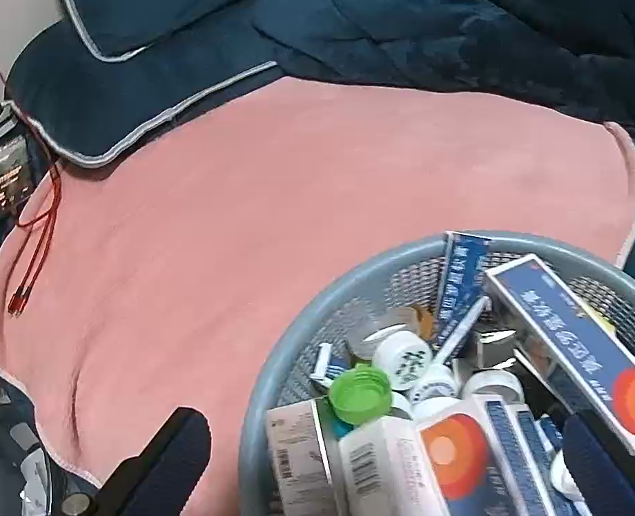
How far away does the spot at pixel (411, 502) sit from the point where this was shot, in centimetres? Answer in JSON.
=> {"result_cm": 15.5}
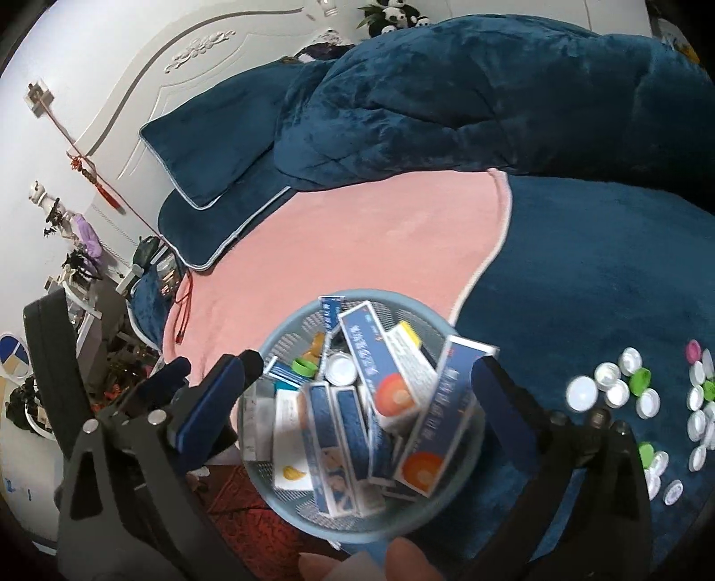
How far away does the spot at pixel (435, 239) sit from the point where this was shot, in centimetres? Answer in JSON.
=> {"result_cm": 39.8}
